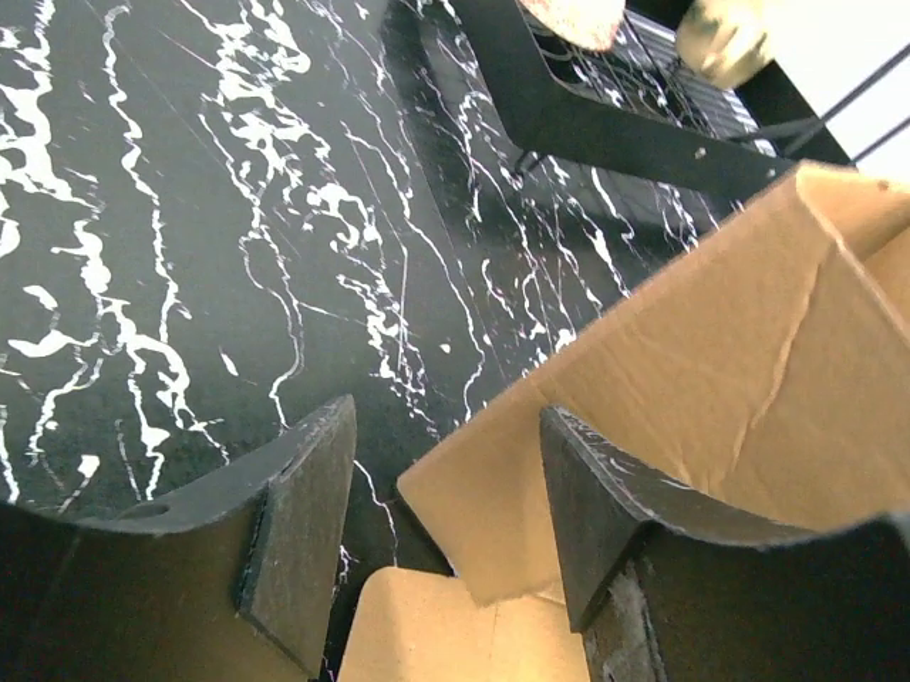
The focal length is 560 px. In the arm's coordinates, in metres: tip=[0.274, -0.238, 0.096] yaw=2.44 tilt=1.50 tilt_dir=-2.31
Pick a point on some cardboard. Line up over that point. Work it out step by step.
Cardboard: at (750, 372)
Going straight down, the gripper lands at: (347, 514)
Error right in the picture: about 0.046 m
Error up in the picture: about -0.005 m (measured parallel to the ground, though from here the point appears above the landing spot)
Picture right, in the arm's axes = (cos(yaw), sin(yaw)) = (cos(2.44), sin(2.44)) = (-0.764, 0.645)
Picture up, in the arm's axes = (-sin(yaw), cos(yaw)) = (-0.645, -0.764)
Move = error right * picture right + error up * picture up = 0.046 * (-0.764, 0.645) + (-0.005) * (-0.645, -0.764) = (-0.032, 0.033) m
Target = tip + move = (0.274, -0.238) + (-0.032, 0.033) = (0.242, -0.205) m
Length of the move = sqrt((-0.032)^2 + 0.033^2) = 0.046 m
Lined up to begin with (within 0.02 m)? 0.046 >= 0.02, so no
